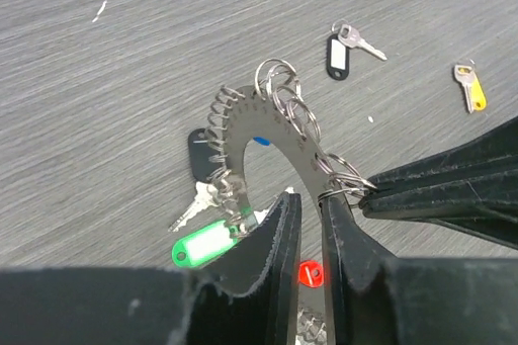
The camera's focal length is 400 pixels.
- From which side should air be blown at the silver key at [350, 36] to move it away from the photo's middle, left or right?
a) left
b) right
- a
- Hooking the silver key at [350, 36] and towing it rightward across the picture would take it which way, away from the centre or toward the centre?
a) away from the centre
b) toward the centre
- a
